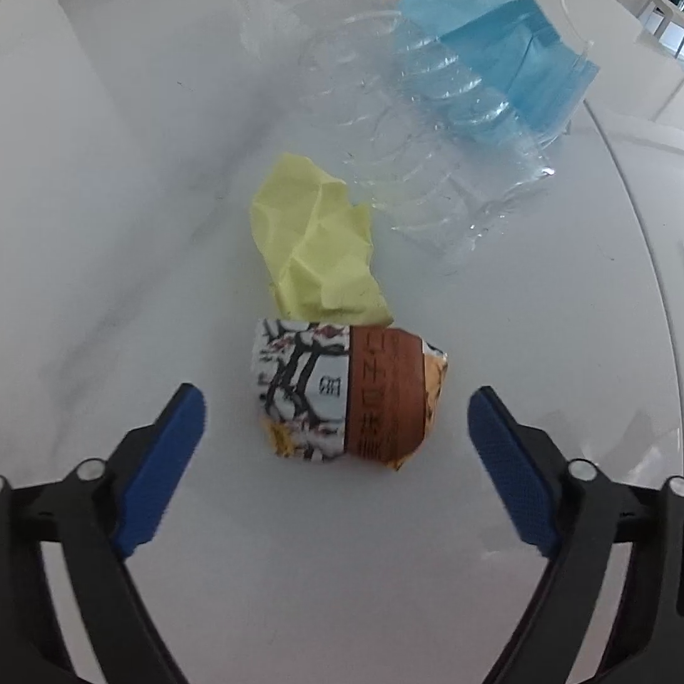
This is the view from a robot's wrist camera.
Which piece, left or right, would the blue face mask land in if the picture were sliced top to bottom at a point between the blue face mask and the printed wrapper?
right
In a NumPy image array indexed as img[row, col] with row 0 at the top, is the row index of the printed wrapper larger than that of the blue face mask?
yes
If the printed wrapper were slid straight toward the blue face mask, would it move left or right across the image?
right
